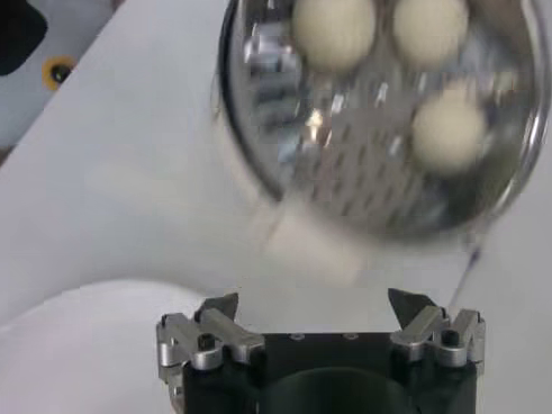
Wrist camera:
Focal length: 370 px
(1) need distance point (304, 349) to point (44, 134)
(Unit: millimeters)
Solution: Point (304, 349) and point (44, 134) are 382 millimeters apart.
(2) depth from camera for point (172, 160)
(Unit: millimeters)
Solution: The camera sees point (172, 160) at a depth of 440 millimeters.
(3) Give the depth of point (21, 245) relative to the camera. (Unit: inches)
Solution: The range from the camera to point (21, 245) is 15.6 inches.
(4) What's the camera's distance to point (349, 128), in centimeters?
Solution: The camera is separated from point (349, 128) by 34.4 centimeters.
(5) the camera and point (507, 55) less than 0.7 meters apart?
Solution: Yes.
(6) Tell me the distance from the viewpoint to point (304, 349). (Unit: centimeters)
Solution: Along the camera's viewing axis, point (304, 349) is 15.6 centimeters out.
